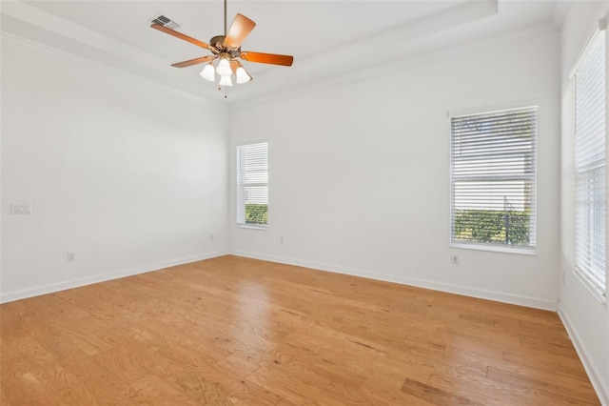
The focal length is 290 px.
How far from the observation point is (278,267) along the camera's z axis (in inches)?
193

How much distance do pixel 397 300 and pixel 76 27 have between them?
16.0 feet

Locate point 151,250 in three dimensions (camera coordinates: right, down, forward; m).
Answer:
(-2.48, 0.76, 4.74)

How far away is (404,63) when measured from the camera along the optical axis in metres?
3.88

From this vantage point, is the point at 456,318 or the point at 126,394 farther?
the point at 456,318

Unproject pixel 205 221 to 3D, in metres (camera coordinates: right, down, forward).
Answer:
(-1.90, 0.35, 5.59)

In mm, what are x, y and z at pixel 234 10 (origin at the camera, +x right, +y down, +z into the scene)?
(-747, -2059, 3121)

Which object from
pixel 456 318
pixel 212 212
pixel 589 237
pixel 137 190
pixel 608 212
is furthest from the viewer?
pixel 212 212

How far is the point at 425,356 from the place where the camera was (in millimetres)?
2184

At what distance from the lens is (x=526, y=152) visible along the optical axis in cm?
320

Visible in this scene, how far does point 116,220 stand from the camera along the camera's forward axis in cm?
430

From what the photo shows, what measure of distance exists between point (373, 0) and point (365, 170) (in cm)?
206

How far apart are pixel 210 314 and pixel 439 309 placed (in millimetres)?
2380

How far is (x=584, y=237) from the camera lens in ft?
7.29

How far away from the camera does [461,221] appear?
3604 mm

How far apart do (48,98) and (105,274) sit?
7.86 feet

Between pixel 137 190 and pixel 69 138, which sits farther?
pixel 137 190

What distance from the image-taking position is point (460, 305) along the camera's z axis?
321cm

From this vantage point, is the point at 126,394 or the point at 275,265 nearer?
the point at 126,394

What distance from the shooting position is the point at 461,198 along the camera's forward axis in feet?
11.8

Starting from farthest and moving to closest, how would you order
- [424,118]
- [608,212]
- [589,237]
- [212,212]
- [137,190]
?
1. [212,212]
2. [137,190]
3. [424,118]
4. [589,237]
5. [608,212]

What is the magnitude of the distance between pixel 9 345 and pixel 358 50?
4.58 m

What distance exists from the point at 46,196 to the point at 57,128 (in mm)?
875
